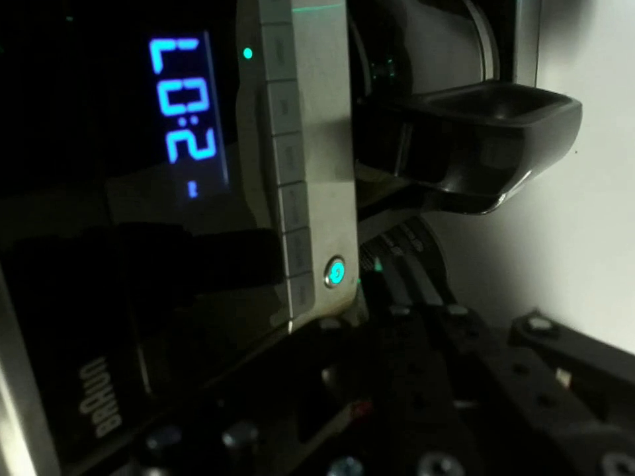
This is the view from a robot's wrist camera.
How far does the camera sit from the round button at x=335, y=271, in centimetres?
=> ~18.9 centimetres
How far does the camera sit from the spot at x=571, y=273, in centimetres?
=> ~40.0 centimetres
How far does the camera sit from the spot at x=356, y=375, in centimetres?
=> ~12.3 centimetres
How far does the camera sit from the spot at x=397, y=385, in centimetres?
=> ~9.3 centimetres
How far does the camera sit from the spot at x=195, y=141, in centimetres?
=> ~13.2 centimetres
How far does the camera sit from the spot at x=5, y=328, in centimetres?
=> ~10.1 centimetres
